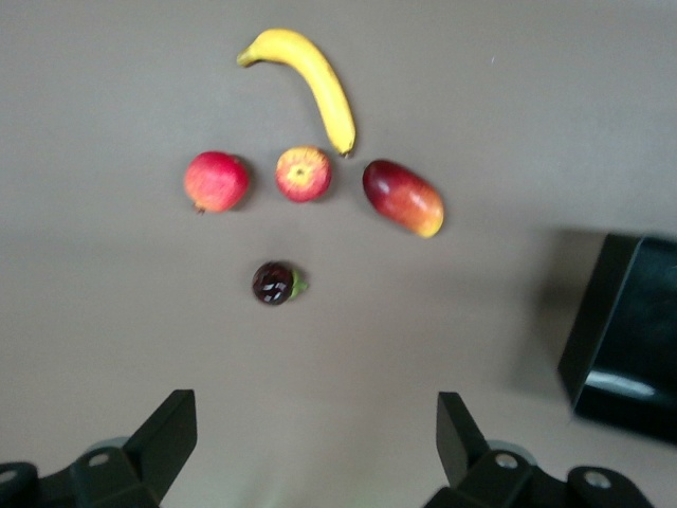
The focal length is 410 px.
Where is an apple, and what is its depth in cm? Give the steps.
Location: (304, 166)
Endpoints: (275, 174), (331, 174)
Size in the image = 331 - 275 = 56 px
Physical size ≈ 7.0 cm
Distance = focal length × physical size / size in the image = 410 × 7.0 / 56 = 51.2 cm
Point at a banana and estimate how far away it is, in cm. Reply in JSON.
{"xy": [286, 47], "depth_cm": 50.2}
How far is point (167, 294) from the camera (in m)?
0.629
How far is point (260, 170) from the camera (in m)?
0.573
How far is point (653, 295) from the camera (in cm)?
56.0
